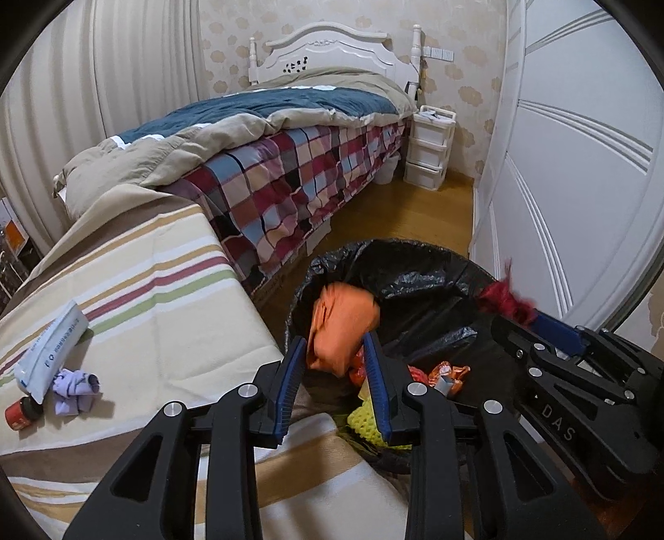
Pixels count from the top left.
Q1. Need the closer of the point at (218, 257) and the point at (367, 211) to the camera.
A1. the point at (218, 257)

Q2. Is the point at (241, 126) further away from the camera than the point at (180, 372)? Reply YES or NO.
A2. YES

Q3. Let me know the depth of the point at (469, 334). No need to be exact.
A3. 12 inches

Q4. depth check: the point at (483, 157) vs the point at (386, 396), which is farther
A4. the point at (483, 157)

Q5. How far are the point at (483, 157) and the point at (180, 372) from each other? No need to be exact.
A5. 85 inches

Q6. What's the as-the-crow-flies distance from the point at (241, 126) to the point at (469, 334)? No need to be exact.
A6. 22 inches

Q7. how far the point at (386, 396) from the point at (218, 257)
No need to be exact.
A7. 7 inches

